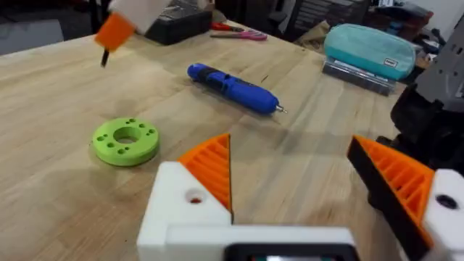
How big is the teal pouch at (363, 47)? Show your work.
Real span ≈ 23.5 cm
Edge pixels: (327, 34), (413, 65)
Span in pixels = √((413 − 327)² + (65 − 34)²) = 91 px
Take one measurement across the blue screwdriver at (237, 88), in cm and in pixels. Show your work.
Real span ≈ 4.2 cm
Edge pixels: (232, 100), (242, 80)
Span in pixels = √((242 − 232)² + (100 − 80)²) = 22 px
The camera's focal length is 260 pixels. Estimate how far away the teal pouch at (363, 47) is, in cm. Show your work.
Distance = focal length × real span / span in pixels = 260 × 23.5 / 91 = 67.1 cm
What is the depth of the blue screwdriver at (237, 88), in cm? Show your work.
Distance = focal length × real span / span in pixels = 260 × 4.2 / 22 = 49.6 cm
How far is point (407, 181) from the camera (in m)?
0.132
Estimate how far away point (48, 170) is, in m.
0.329
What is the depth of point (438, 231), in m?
0.100
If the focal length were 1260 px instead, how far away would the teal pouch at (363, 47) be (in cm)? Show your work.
Distance = focal length × real span / span in pixels = 1260 × 23.5 / 91 = 325.4 cm
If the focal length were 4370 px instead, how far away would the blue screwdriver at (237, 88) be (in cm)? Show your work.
Distance = focal length × real span / span in pixels = 4370 × 4.2 / 22 = 834.3 cm
